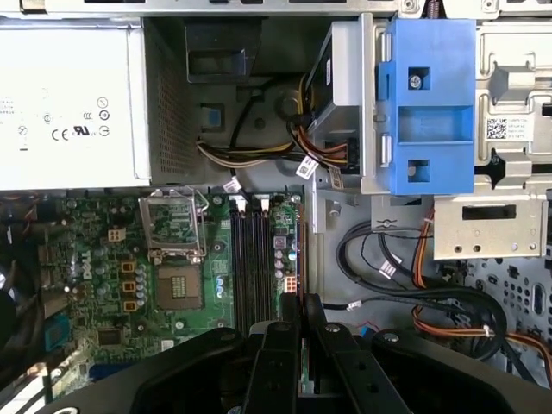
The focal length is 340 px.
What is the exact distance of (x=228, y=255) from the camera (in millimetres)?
317

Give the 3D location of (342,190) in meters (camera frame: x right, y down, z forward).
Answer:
(0.054, -0.017, 0.279)

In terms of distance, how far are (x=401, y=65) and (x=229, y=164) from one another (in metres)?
0.18

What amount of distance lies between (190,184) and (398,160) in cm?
16.1

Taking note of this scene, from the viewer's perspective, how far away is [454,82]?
0.16 meters

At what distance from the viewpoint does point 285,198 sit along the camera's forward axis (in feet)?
1.03

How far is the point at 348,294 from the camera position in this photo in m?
0.34

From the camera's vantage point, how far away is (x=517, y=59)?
16.9 centimetres

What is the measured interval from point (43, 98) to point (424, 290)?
1.015ft

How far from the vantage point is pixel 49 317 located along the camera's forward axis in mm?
297

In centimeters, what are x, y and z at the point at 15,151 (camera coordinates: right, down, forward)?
(-12.8, -2.9, 16.5)

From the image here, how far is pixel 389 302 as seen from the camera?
1.090 feet

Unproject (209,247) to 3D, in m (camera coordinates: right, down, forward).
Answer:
(-0.063, 0.033, 0.316)

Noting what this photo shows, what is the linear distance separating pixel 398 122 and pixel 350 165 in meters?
0.12

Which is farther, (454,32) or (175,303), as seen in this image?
(175,303)

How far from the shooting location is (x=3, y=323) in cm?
22.8

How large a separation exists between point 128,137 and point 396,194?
13.3 centimetres

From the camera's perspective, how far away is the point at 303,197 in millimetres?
316

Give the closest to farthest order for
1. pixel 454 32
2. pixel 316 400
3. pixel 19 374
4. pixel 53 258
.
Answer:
pixel 316 400 < pixel 454 32 < pixel 19 374 < pixel 53 258

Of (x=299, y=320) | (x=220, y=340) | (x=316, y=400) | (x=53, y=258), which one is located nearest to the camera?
(x=316, y=400)

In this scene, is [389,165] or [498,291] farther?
[498,291]

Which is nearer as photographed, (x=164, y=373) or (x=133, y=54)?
(x=164, y=373)
